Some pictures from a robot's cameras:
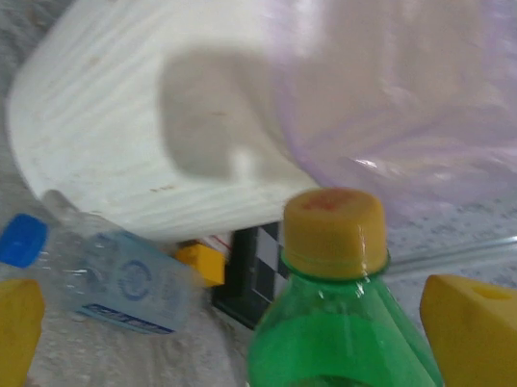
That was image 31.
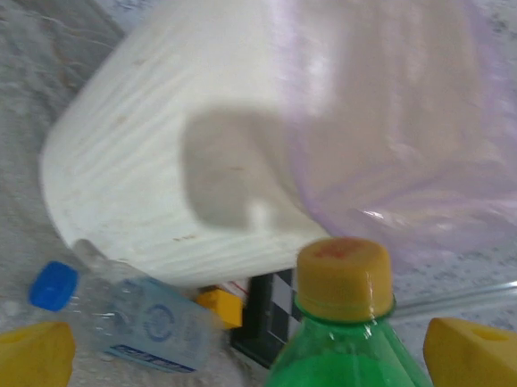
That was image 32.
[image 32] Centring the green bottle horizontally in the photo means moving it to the left.
